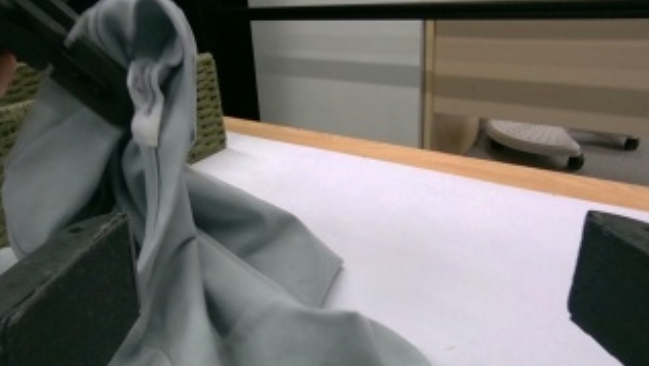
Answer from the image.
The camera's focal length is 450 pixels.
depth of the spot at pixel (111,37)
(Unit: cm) The camera is 20 cm from the spot at pixel (111,37).
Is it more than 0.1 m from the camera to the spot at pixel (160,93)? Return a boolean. True
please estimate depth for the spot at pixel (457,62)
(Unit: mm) Depth: 1405 mm.
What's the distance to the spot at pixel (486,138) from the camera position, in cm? It's roughly 201 cm from the lens.
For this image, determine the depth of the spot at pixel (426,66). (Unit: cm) Maybe 145 cm.
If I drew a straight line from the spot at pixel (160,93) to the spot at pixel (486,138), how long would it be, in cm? Straight line: 198 cm.
